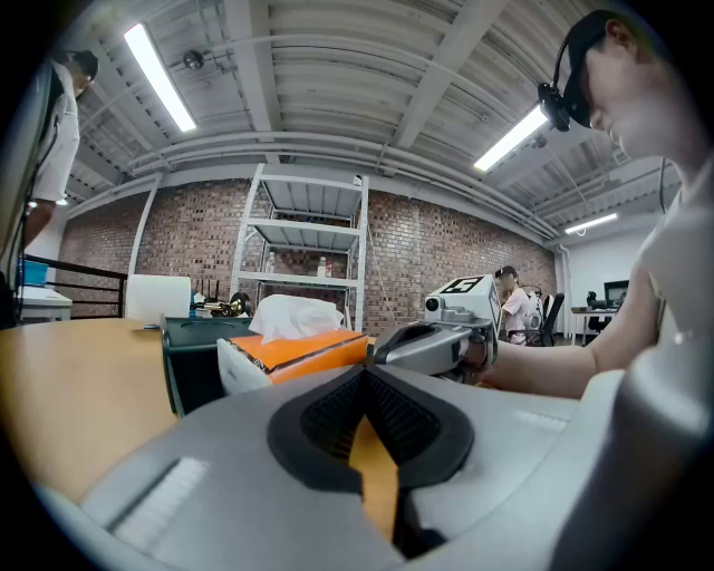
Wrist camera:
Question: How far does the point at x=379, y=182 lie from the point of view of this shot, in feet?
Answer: Roughly 6.8 ft from the viewpoint.

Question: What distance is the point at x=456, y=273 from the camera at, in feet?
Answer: Depth: 7.3 ft.

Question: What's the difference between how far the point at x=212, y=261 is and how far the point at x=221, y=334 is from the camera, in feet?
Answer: Close to 4.5 ft.

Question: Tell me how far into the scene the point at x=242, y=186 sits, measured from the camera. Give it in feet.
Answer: Its depth is about 5.5 ft.

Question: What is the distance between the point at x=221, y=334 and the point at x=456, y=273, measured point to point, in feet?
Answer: Estimated: 8.5 ft.

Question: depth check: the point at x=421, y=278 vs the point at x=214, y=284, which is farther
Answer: It would be the point at x=421, y=278.

